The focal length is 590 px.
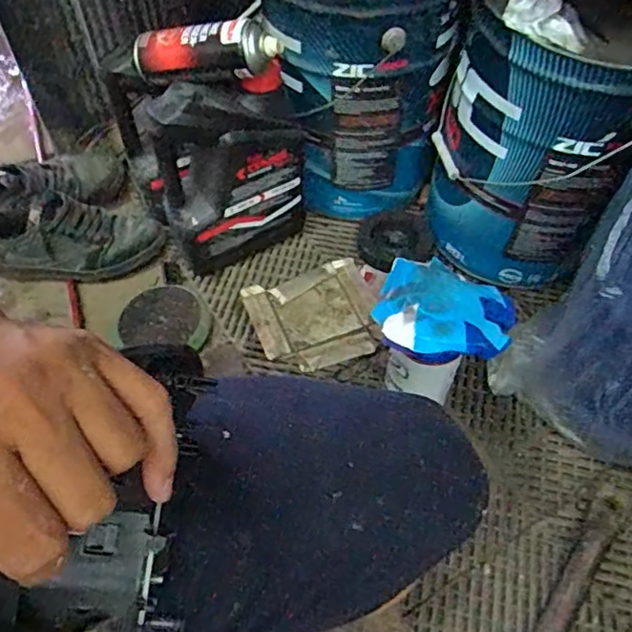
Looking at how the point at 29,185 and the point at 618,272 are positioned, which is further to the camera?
the point at 29,185

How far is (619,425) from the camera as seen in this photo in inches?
25.86

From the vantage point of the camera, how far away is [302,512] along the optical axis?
1.286ft

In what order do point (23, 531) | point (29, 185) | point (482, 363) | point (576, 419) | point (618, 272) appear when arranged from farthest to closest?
point (29, 185)
point (482, 363)
point (576, 419)
point (618, 272)
point (23, 531)

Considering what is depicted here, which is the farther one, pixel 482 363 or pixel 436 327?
pixel 482 363

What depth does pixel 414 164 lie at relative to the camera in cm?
91.9

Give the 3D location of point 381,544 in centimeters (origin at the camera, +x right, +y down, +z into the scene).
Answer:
(4.4, 15.4, 39.8)

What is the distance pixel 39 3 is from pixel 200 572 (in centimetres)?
87.4

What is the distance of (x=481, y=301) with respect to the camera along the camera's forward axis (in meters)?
0.615

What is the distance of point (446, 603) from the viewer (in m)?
0.649

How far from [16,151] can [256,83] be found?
0.686m

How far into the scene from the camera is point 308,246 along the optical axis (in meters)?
0.970

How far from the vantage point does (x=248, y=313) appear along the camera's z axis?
2.894 ft

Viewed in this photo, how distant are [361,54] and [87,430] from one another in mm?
664

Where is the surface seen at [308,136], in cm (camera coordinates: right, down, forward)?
(-1.0, -26.0, 85.5)

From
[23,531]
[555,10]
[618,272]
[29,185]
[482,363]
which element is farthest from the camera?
[29,185]

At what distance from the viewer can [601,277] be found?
0.575m

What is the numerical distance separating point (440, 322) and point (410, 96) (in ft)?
1.242

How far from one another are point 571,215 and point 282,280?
1.371 feet

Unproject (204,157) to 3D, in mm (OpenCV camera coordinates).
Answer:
(-148, -211, 784)

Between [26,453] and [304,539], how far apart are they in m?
0.231

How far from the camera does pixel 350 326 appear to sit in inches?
33.72
